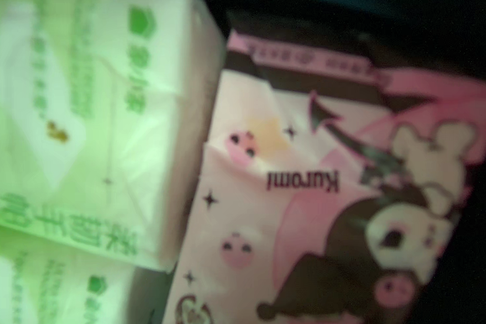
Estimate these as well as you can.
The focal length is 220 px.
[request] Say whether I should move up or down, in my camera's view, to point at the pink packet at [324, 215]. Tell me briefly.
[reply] The gripper should go up.
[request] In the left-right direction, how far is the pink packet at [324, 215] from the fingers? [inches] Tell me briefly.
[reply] About 0.5 inches right.
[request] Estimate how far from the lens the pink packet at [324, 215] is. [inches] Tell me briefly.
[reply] It's 1.8 inches away.
